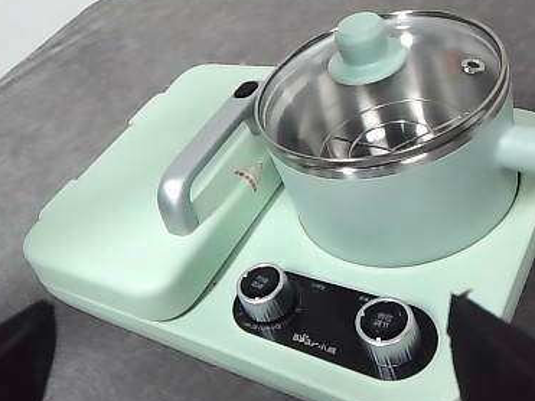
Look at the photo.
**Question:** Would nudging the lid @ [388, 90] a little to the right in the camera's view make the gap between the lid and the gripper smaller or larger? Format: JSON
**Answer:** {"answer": "larger"}

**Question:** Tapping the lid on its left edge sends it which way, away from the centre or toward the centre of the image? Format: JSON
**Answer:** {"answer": "away from the centre"}

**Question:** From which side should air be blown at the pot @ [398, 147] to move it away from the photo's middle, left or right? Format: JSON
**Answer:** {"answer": "left"}

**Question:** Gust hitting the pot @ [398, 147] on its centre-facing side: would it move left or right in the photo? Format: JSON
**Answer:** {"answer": "right"}

